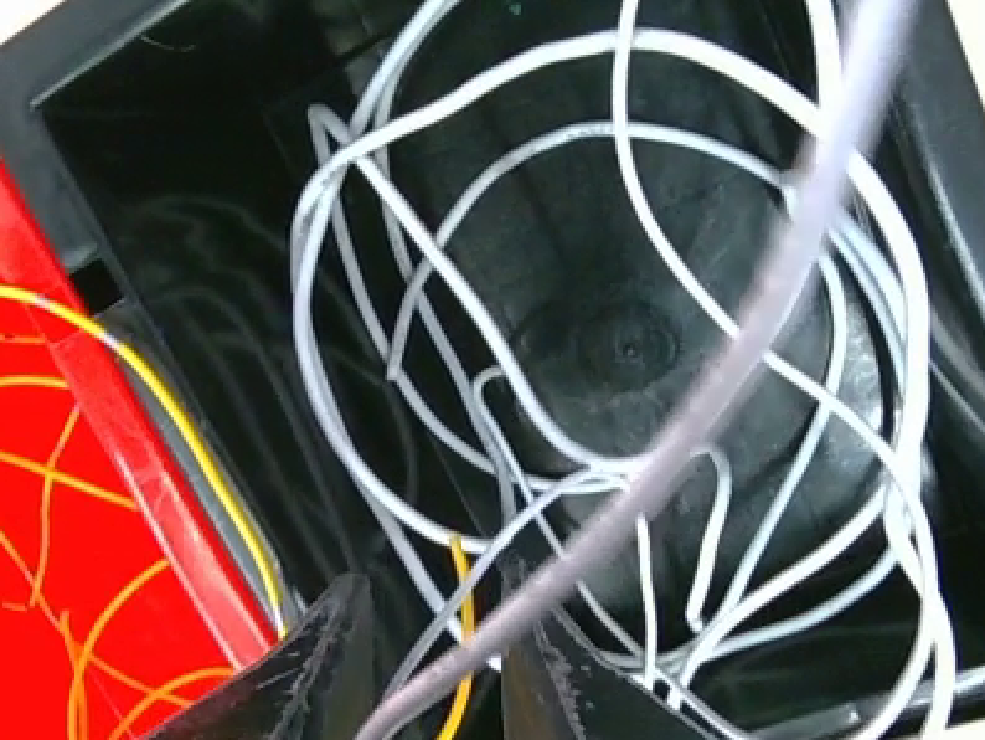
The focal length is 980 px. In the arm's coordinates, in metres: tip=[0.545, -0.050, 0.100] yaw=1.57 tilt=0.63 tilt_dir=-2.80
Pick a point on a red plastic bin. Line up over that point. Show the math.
Red plastic bin: at (95, 589)
Going straight down, the gripper lands at: (514, 466)
Error right in the image ≈ -0.111 m
Error up in the image ≈ -0.044 m
Image right, in the arm's axes = (cos(yaw), sin(yaw)) = (cos(1.57), sin(1.57)) = (0.001, 1.000)
Image up, in the arm's axes = (-sin(yaw), cos(yaw)) = (-1.000, 0.001)
Move = error right × image right + error up × image up = -0.111 × (0.001, 1.000) + (-0.044) × (-1.000, 0.001) = (0.044, -0.111) m
Target = tip + move = (0.545, -0.050) + (0.044, -0.111) = (0.589, -0.161) m
Length of the move = √(0.044² + (-0.111)²) = 0.119 m
Already lined up (within 0.02 m)? 0.119 ≥ 0.02, so no
